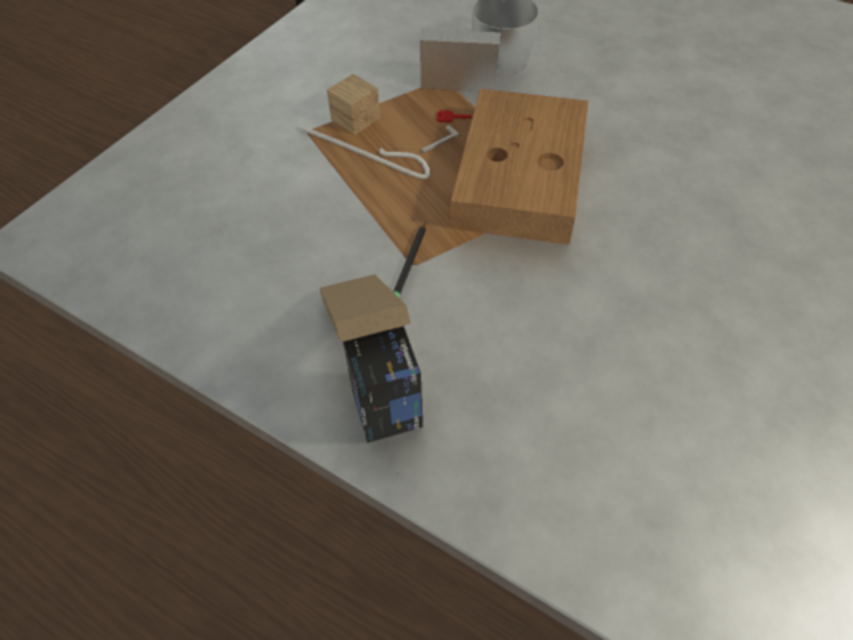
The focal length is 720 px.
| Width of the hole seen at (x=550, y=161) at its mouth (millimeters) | 33 |
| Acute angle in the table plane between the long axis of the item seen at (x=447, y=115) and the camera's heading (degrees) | 86 |
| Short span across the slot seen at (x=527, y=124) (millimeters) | 14 |
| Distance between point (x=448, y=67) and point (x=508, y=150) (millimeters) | 201 |
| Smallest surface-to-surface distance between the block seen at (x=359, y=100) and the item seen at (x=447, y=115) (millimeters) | 79 |
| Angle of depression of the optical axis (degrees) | 53 |
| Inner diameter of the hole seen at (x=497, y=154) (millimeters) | 27 |
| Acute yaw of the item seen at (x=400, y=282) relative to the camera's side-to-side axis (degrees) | 74 |
